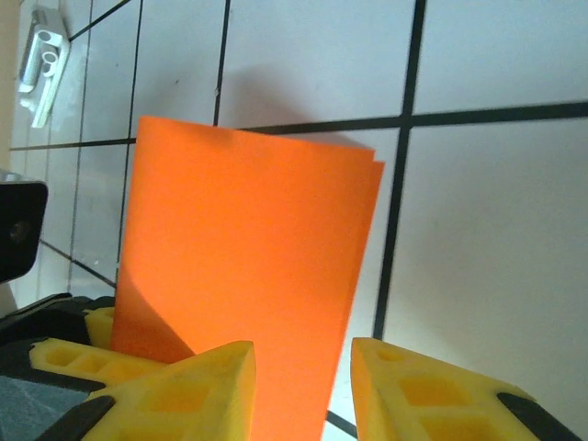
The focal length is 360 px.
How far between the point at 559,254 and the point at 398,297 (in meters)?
0.043

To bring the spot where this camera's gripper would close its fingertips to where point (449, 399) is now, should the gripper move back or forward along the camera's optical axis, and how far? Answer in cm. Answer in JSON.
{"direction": "back", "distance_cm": 2.5}

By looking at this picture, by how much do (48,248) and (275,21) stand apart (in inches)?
13.52

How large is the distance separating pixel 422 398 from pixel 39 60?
0.428 metres

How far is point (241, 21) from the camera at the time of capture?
0.542 feet

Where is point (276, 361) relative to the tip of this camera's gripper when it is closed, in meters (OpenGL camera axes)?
(-0.008, -0.014, -0.034)

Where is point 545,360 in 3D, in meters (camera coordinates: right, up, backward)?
(0.059, -0.032, -0.084)

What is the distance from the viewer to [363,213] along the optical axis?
0.117 m

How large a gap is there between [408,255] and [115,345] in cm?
11.7

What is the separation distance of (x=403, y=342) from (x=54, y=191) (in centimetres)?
37.6

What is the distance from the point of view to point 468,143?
0.320 ft

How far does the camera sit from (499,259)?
0.091 meters

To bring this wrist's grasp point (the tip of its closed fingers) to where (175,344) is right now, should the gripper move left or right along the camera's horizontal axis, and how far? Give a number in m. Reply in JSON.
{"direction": "left", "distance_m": 0.047}

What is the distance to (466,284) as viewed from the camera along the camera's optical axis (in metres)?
0.097

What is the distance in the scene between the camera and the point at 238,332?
0.426ft

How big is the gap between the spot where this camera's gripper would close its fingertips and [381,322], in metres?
0.032

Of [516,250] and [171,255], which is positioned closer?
[516,250]

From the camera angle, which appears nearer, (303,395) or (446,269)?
(446,269)

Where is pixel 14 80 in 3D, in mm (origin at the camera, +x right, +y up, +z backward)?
(-417, 215, -536)

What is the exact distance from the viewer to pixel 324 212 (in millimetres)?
121

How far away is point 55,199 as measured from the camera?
0.356m

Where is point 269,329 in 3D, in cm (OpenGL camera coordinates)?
(-0.8, -3.7, -12.7)

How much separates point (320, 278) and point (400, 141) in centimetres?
5.1

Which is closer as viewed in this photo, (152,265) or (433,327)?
(433,327)

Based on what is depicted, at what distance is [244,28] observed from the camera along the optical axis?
16.3 centimetres
